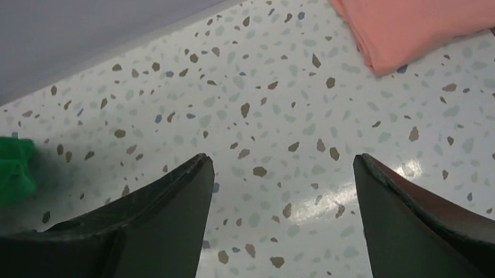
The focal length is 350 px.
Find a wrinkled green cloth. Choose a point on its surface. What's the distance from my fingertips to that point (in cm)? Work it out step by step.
Where the fingertips would meet: at (282, 162), depth ≈ 14.9 cm
Wrinkled green cloth: at (13, 182), depth ≈ 51.8 cm
Forward = object depth - fingertip depth = 51.8 - 14.9 = 36.9 cm
Right of the fingertips ≈ -40.5 cm
Down from the fingertips ≈ 7.5 cm
Straight-line distance = √(forward² + right² + down²) = √(36.9² + (-40.5)² + 7.5²) = 55.3 cm
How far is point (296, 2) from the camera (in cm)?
60.5
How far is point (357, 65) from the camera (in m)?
0.549
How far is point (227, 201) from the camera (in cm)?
51.6
